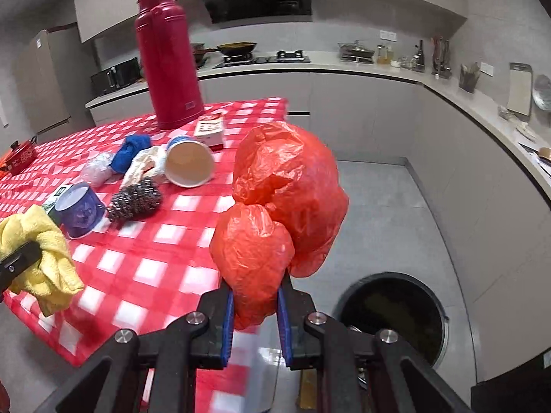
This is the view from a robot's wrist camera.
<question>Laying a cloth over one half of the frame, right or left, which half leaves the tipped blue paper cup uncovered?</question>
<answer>right</answer>
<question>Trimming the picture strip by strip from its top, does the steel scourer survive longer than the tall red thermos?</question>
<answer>yes</answer>
